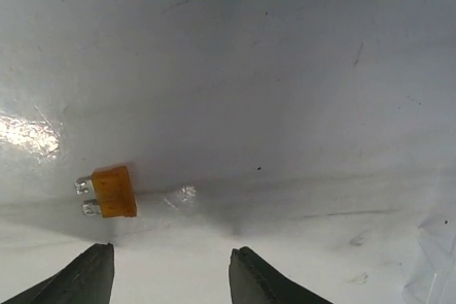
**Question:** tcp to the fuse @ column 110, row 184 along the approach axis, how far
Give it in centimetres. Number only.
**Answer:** 1.3

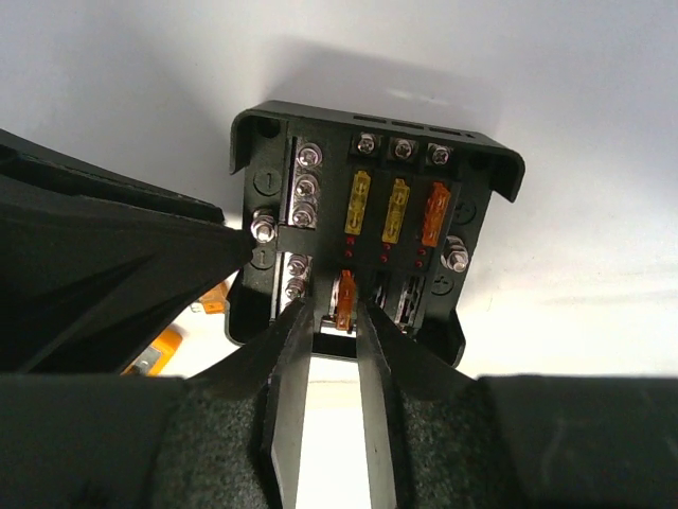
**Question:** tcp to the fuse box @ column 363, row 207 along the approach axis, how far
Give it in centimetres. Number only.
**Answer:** 1.4

